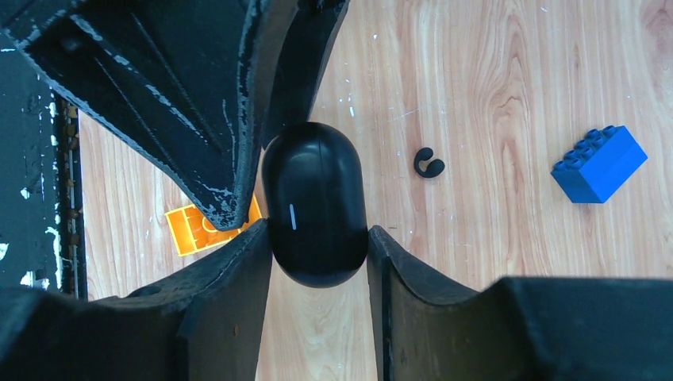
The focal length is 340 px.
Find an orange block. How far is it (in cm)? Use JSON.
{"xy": [197, 236], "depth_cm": 22.6}
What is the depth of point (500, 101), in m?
0.315
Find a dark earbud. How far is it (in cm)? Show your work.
Pixel: (424, 155)
Opposite edges: (416, 152), (436, 175)
Apparent size = √((436 - 416)² + (175 - 152)²) = 30 px
Real size ≈ 2.6 cm
Depth = focal length × real size / apparent size = 340 × 2.6 / 30 = 29.5 cm
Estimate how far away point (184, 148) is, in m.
0.105
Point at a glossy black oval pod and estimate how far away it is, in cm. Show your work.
Pixel: (312, 171)
Opposite edges: (305, 123), (325, 286)
Apparent size = √((325 - 305)² + (286 - 123)²) = 164 px
Real size ≈ 6.3 cm
Depth = focal length × real size / apparent size = 340 × 6.3 / 164 = 13.1 cm
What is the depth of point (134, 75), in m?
0.090
